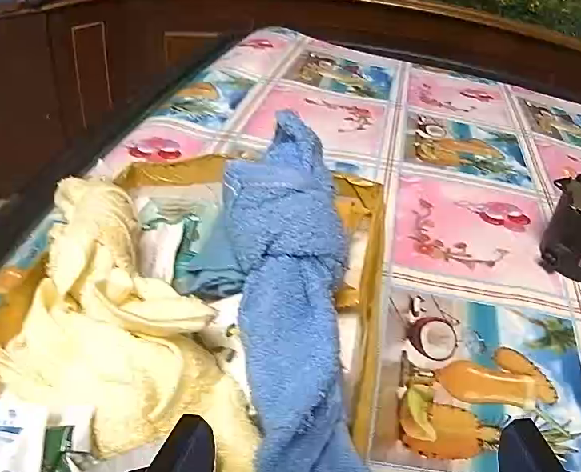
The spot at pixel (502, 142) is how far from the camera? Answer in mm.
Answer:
486mm
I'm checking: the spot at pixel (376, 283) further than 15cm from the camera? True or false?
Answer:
true
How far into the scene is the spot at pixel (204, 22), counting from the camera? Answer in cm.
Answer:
132cm
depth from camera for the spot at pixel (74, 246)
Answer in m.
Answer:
0.22m
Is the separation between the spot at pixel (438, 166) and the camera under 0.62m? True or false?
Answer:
true
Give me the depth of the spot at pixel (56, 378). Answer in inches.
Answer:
8in
